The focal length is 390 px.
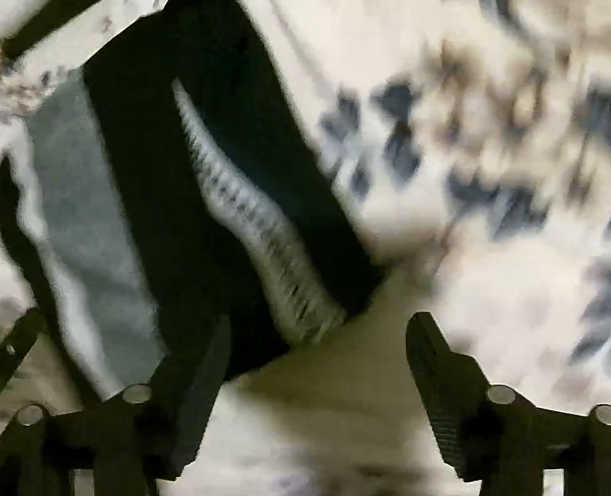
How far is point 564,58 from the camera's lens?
15.8 cm

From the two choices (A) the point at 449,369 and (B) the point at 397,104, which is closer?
(A) the point at 449,369

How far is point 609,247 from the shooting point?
160 millimetres

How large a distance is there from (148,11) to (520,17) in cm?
30.9

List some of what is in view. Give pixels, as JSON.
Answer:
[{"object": "garment", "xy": [208, 145]}]

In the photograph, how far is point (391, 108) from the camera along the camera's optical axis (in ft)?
0.69

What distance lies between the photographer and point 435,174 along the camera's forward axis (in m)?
0.20

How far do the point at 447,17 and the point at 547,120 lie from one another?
0.09 m

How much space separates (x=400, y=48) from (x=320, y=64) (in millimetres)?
52

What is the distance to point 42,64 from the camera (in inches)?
13.99

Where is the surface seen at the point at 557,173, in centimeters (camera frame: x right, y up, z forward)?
(13.6, 3.8, 17.3)

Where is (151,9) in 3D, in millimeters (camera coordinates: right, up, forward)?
(-145, 216, 283)

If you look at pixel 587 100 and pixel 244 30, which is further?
pixel 244 30

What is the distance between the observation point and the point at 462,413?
0.238ft

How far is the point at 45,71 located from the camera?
353 mm

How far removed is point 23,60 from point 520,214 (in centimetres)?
58.8

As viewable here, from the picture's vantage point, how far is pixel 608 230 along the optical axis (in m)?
0.16
